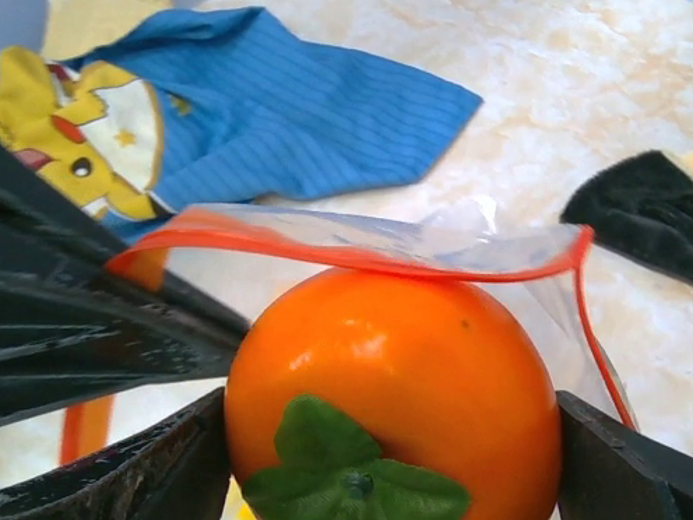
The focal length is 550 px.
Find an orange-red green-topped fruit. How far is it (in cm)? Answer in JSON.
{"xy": [391, 411], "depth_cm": 10.8}
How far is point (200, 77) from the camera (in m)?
0.504
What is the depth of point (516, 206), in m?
0.430
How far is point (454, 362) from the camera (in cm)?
10.9
